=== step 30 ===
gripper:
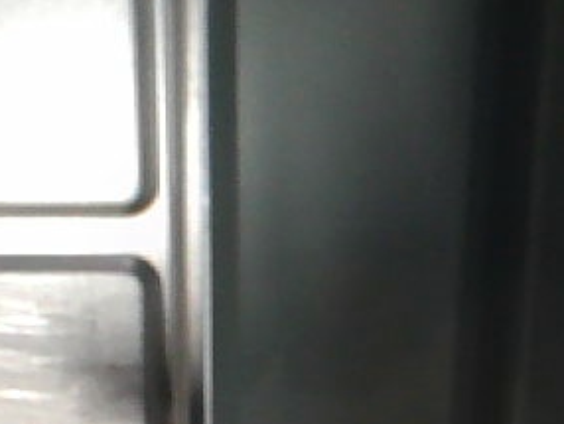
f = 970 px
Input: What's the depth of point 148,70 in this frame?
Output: Approximately 137 millimetres.
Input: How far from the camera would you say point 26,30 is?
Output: The depth is 134 millimetres.
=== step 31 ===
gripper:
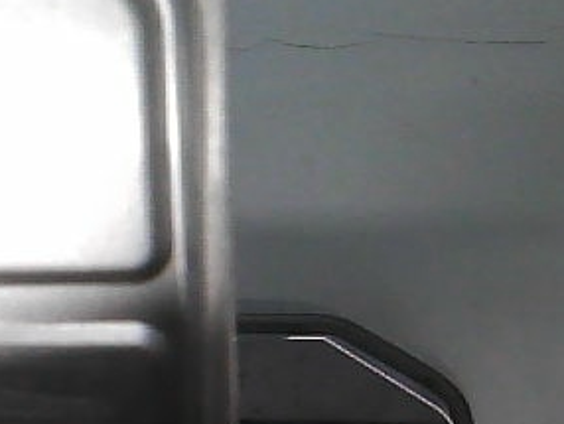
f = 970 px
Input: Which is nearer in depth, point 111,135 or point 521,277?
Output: Point 111,135 is closer to the camera.
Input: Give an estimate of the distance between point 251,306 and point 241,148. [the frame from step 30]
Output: They're about 25 millimetres apart.
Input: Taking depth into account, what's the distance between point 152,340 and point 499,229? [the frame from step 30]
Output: The distance is about 55 millimetres.
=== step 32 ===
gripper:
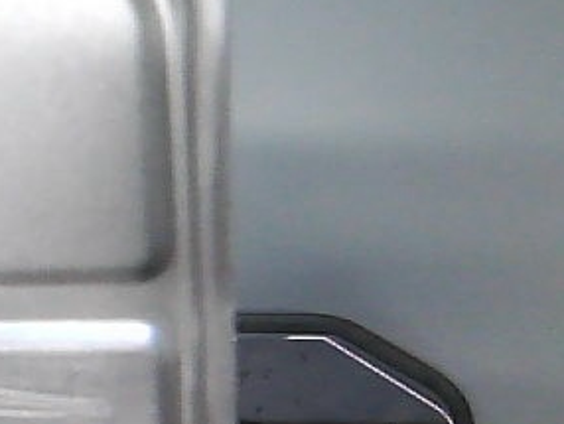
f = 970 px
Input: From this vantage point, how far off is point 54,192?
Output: Looks like 112 millimetres.
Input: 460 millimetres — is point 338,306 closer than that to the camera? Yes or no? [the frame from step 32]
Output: no
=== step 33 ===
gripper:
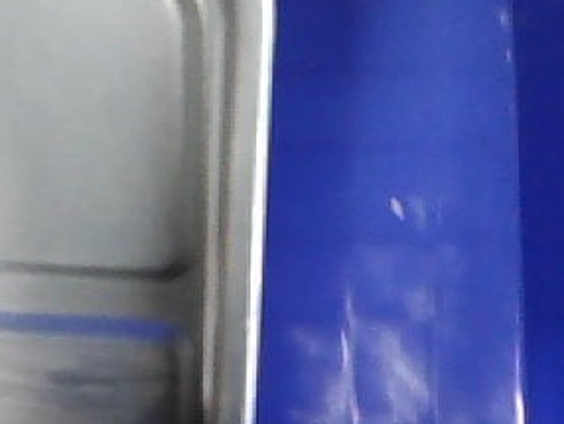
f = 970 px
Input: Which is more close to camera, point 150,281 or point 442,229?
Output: It's point 150,281.
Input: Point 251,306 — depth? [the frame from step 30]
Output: Roughly 152 millimetres.
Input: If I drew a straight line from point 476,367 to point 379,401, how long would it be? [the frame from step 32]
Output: They're about 136 millimetres apart.
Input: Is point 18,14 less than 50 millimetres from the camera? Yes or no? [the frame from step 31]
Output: no
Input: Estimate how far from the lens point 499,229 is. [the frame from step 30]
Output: Close to 152 millimetres.
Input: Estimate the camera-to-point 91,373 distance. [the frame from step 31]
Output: I'd say 120 millimetres.
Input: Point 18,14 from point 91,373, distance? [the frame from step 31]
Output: My estimate is 44 millimetres.
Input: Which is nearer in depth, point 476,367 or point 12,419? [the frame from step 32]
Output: Point 12,419 is closer to the camera.
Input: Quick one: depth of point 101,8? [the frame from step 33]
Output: It's about 117 millimetres away.
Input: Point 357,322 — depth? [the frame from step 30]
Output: Close to 154 millimetres.
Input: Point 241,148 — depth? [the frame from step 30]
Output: 147 millimetres, roughly.
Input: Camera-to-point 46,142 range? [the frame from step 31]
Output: It's about 113 millimetres away.
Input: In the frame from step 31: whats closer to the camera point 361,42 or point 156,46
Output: Point 156,46, I think.
